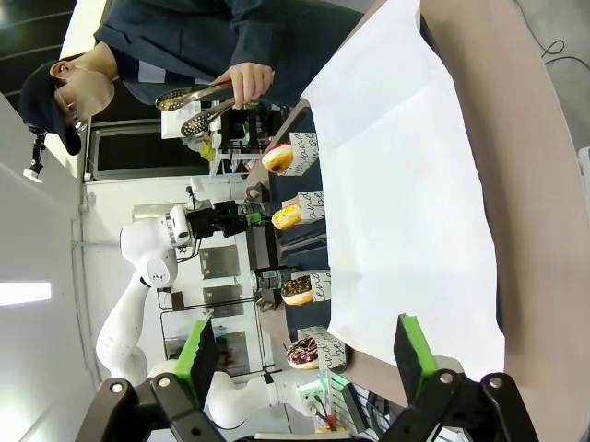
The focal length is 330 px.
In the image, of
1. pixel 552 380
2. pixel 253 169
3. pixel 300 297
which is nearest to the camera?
pixel 552 380

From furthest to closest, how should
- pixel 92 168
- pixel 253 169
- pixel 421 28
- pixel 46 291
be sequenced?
pixel 92 168
pixel 46 291
pixel 253 169
pixel 421 28

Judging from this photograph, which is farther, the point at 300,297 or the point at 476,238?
the point at 300,297

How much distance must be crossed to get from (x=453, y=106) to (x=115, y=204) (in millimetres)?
4221

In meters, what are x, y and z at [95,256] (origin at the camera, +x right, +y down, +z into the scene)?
(-2.453, 0.354, 3.575)

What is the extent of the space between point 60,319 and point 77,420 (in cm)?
113.3

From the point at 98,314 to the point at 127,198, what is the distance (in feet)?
4.91

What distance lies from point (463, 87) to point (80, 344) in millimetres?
4177

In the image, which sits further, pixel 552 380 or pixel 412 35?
pixel 412 35

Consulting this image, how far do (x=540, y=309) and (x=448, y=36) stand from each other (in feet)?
0.97

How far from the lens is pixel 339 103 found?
49.4 cm

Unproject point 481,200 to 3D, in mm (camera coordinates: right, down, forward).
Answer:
(164, -24, 262)

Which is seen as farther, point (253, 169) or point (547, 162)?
point (253, 169)

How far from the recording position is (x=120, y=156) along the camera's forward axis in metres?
3.84

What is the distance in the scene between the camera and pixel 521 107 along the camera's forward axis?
23.7 cm

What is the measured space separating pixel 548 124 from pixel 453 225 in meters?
0.14

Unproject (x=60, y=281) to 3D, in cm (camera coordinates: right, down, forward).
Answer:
(-251.8, 57.6, 292.0)

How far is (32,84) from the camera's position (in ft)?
1.66

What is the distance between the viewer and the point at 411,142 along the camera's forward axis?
372mm

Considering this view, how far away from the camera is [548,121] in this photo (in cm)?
21.4

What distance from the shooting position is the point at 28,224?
2.38m

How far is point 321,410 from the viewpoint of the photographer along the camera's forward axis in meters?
1.01

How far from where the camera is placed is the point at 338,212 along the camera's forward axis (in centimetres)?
51.4
